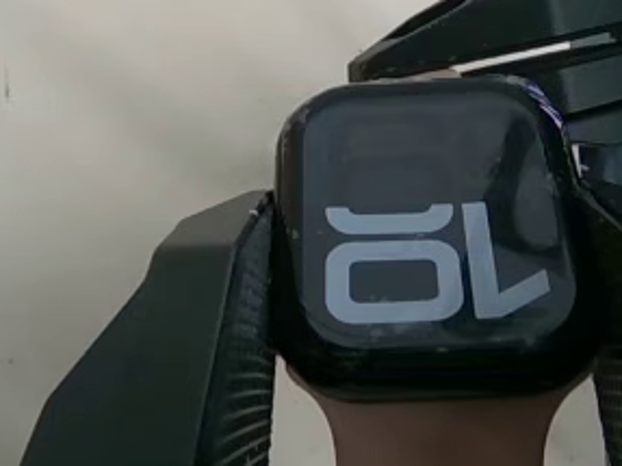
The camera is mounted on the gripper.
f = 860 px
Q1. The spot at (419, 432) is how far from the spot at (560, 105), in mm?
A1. 65

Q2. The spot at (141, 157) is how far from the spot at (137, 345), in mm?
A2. 119

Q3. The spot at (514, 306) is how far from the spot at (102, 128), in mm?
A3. 119

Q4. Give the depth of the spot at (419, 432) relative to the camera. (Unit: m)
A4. 0.087

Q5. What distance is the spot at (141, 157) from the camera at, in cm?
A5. 18.4

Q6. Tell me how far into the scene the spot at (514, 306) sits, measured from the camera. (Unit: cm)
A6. 8.3

